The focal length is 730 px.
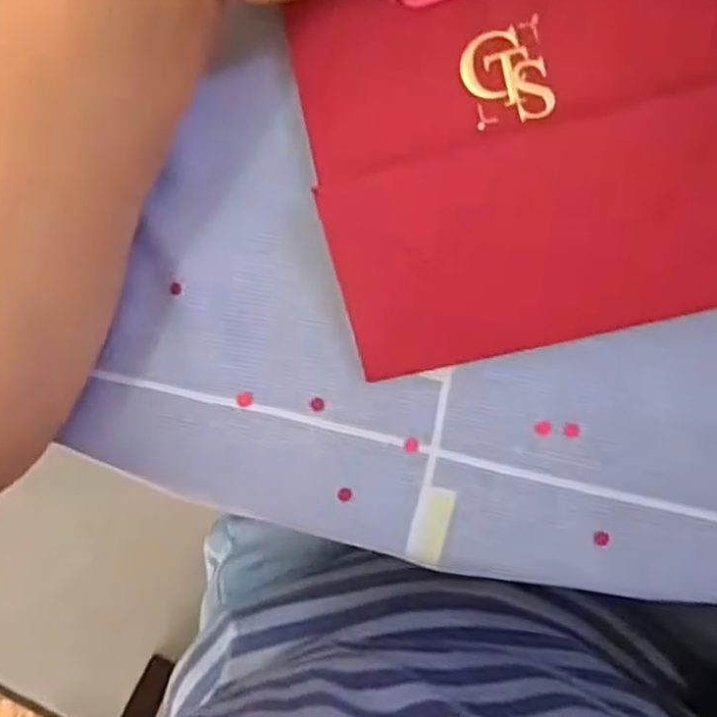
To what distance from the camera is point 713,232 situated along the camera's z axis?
0.222 metres

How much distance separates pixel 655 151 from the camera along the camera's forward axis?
0.722 ft

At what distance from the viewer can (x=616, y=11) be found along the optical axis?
21.2cm

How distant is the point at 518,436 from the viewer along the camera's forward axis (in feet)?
0.839

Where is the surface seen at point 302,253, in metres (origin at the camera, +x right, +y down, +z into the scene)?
(-0.020, -0.039, 0.264)

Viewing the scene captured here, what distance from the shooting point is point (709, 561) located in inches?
10.11

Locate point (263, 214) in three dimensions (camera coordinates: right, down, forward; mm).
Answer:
(-34, -53, 262)

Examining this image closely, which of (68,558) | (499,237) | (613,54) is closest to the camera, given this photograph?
(613,54)

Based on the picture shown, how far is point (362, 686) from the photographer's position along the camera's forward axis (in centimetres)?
29.5

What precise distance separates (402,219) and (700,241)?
97 millimetres

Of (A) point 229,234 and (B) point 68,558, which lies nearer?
(A) point 229,234

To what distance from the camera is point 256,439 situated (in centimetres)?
27.9

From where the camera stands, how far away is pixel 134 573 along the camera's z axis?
2.417 ft

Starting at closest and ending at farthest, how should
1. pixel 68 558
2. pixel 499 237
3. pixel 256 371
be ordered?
pixel 499 237, pixel 256 371, pixel 68 558

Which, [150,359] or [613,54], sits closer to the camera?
[613,54]

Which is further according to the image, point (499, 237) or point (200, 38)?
point (499, 237)

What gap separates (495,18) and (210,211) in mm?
118

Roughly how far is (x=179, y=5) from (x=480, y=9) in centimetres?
9.1

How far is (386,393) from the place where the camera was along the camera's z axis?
260 mm

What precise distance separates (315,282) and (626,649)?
0.277 meters

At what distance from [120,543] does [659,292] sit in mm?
626

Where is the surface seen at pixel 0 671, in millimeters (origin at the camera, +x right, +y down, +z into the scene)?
(-308, 268, 688)
